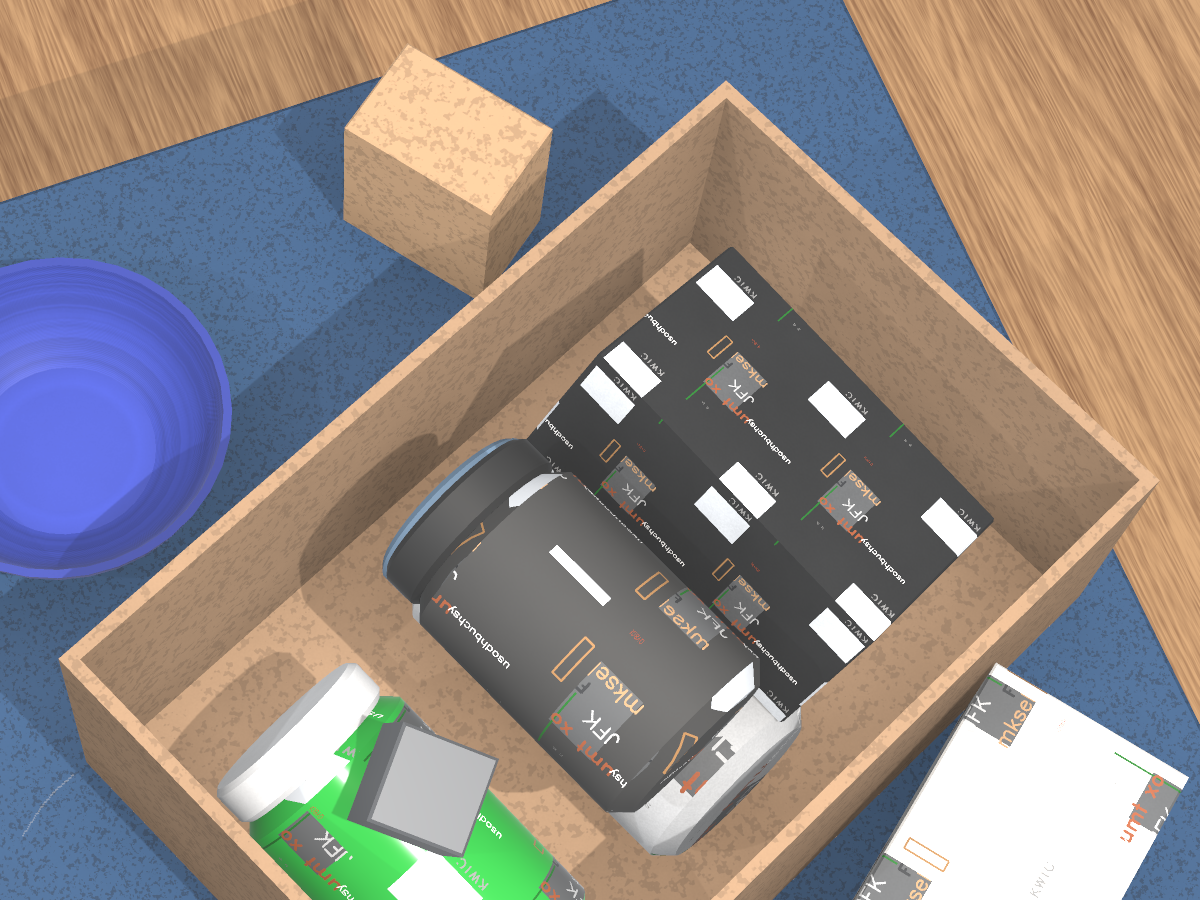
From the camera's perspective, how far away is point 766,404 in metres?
1.022

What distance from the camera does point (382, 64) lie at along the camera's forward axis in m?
2.113

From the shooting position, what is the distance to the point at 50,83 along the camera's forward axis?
208.8cm

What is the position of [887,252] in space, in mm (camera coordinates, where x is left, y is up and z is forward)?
(-97, 66, 1057)

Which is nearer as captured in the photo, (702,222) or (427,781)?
(427,781)

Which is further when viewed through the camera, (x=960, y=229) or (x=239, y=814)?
(x=960, y=229)

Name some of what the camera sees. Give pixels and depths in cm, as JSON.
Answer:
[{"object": "jar", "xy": [573, 625], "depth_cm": 97.3}, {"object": "box", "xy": [762, 476], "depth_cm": 100.6}]

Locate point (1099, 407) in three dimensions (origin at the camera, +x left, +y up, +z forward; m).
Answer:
(-0.328, 0.028, 2.063)

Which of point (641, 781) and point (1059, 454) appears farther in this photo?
point (1059, 454)

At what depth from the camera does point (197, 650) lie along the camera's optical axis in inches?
42.35

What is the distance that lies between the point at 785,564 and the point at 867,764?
0.224ft

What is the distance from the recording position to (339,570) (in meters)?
1.121

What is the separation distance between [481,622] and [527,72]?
29.8 cm

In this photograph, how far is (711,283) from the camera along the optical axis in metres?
1.037

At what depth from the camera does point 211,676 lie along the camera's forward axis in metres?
1.103

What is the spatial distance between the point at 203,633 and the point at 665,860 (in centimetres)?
17.9

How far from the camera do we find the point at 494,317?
1.052 meters

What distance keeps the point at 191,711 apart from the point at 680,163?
25.6 cm
